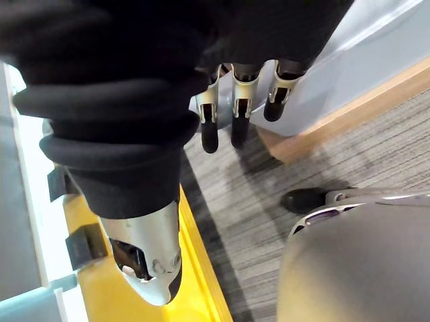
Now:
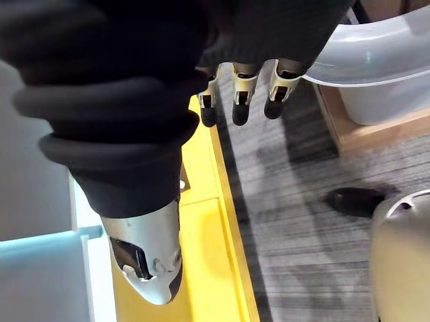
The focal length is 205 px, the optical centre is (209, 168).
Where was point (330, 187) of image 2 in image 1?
[282, 191]
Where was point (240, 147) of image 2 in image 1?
[200, 169]
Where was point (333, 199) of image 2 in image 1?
[286, 202]
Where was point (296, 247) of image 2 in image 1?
[266, 254]
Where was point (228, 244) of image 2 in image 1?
[195, 267]
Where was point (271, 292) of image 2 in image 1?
[253, 303]
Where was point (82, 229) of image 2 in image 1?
[54, 283]
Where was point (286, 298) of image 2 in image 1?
[267, 306]
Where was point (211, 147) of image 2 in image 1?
hidden
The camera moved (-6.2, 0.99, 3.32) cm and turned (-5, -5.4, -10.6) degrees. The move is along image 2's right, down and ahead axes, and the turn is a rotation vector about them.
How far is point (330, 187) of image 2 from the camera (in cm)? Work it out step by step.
Same point in image 1: (282, 191)
Lens distortion: small
Corrected for the turn = (282, 191) rotated by (5, 5.4, 10.6) degrees = (300, 189)
Disparity in x = 300 - 330 = -30 px
Pixels from centre = 300 - 209 = 91 px
Depth = (focal length * move right - pixels from centre * move ahead) / disparity = (205 * (-6.2) - 91 * 3.32) / (-30) = (-1271 - 302.12) / (-30) = -1573.12 / (-30) = 52.4 cm
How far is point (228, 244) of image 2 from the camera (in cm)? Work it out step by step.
Same point in image 1: (195, 267)
Lens distortion: small
Corrected for the turn = (195, 267) rotated by (5, 5.4, 10.6) degrees = (199, 243)
Disparity in x = 199 - 228 = -29 px
Pixels from centre = 199 - 209 = -10 px
Depth = (focal length * move right - pixels from centre * move ahead) / disparity = (205 * (-6.2) - (-10) * 3.32) / (-29) = (-1271 - (-33.2)) / (-29) = -1237.8 / (-29) = 42.7 cm
